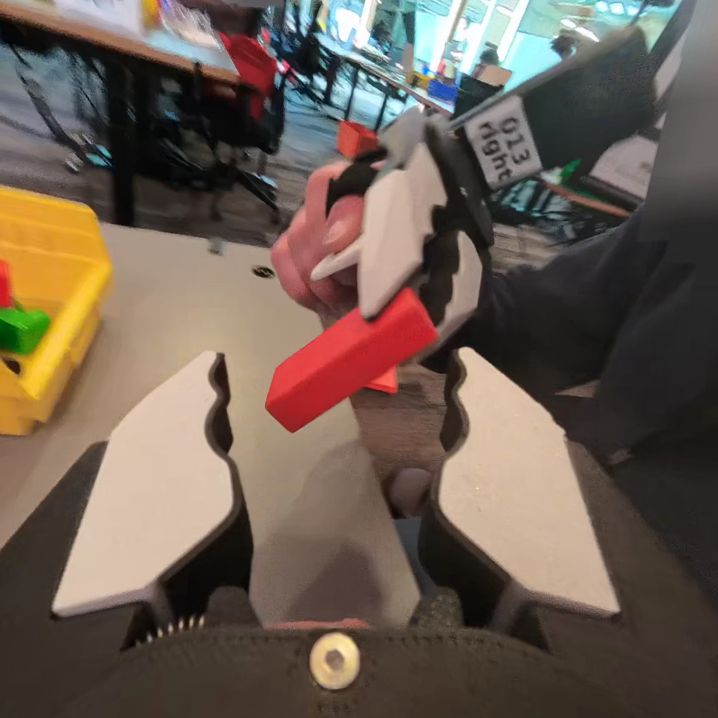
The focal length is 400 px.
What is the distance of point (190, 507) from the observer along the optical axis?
70mm

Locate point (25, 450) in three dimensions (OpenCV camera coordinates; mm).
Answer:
(-255, 71, 288)

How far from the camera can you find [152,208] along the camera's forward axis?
2144 mm

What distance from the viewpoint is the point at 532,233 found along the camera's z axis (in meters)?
4.176

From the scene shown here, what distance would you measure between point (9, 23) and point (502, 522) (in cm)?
192.9

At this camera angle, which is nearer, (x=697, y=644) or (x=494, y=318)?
(x=697, y=644)

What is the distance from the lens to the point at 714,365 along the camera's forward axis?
292 millimetres

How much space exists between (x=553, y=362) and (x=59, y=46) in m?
1.700

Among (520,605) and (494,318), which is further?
(494,318)

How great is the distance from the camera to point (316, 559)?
0.972 ft

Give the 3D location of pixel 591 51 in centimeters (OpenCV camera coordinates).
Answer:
(9.8, -13.0, 18.6)

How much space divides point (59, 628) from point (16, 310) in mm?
407

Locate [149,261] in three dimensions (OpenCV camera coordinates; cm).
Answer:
(-28.3, -12.8, 53.0)

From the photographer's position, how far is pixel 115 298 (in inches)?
17.77

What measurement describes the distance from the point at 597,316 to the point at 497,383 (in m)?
0.370

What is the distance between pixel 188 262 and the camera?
0.557 metres

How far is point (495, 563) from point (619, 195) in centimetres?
81.1

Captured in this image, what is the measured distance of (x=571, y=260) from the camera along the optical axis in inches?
17.51

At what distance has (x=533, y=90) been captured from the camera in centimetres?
20.3

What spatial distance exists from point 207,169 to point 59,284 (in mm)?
2384
